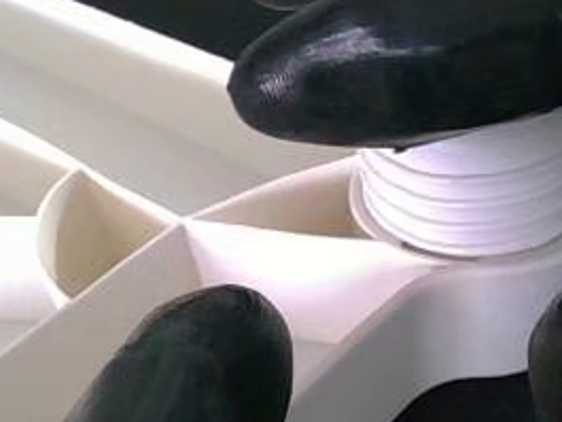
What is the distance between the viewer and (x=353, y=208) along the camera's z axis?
15.4 cm

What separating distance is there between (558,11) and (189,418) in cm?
6.8

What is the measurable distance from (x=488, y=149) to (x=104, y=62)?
13.6 centimetres

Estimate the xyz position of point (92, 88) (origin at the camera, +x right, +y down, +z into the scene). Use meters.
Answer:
(-0.052, -0.033, 0.246)

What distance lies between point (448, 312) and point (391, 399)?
21 millimetres

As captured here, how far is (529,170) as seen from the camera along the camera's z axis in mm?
132

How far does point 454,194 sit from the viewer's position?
0.442 feet

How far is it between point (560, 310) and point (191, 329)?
0.043 m

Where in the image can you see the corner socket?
(552, 289)

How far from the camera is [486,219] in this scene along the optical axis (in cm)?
13.7

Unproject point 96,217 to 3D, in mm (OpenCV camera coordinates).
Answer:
(-35, 2, 166)

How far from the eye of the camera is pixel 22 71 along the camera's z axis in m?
0.265

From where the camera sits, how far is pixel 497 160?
13.1cm

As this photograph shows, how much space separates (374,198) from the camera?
0.144 m

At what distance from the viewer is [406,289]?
14.1 centimetres
